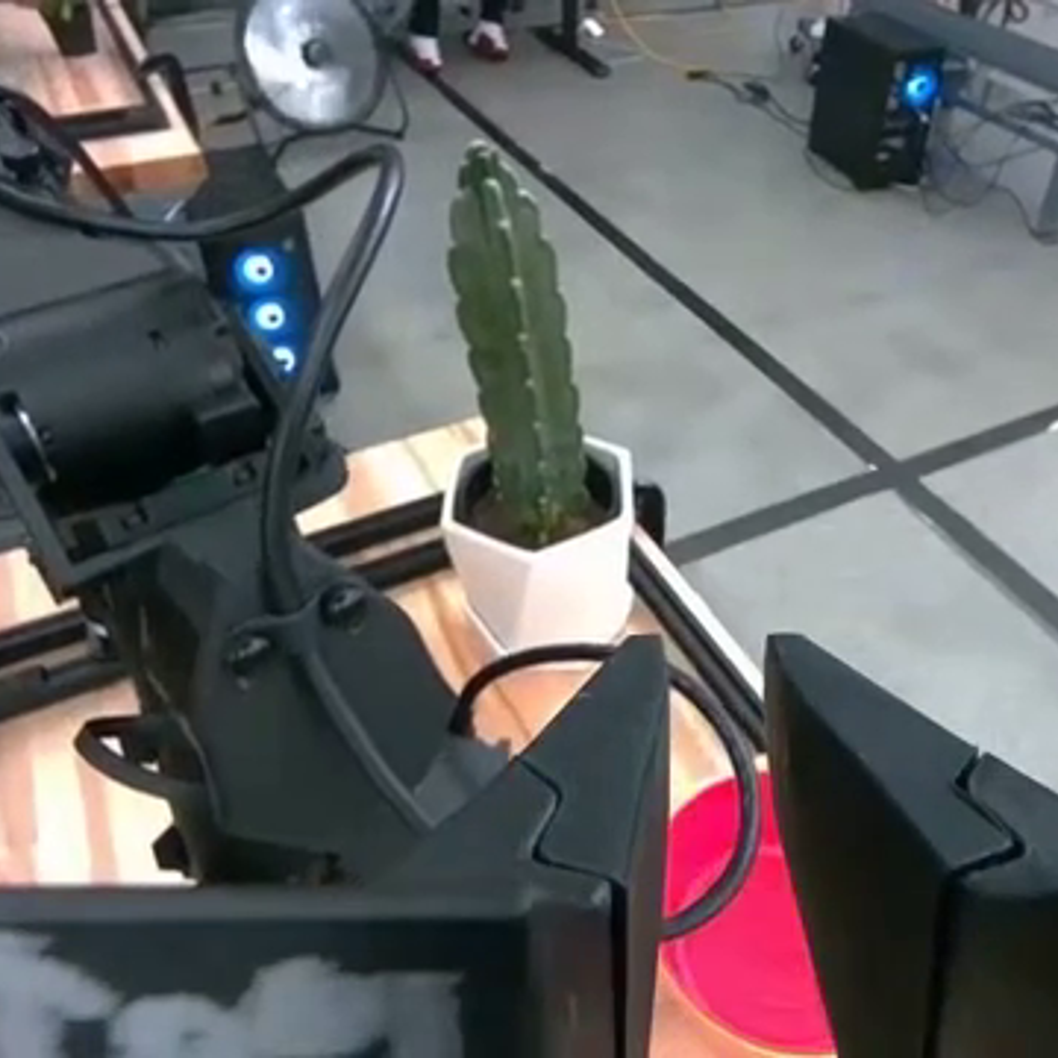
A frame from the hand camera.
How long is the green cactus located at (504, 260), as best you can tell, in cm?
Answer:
Around 26.2 centimeters, longest side.
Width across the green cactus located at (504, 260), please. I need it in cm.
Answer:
roughly 6.1 centimeters
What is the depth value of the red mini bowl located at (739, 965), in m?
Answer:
Around 0.408 meters.
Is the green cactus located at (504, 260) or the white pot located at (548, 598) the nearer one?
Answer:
The green cactus, I think.
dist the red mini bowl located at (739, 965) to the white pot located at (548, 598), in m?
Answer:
Estimated: 0.308 meters.
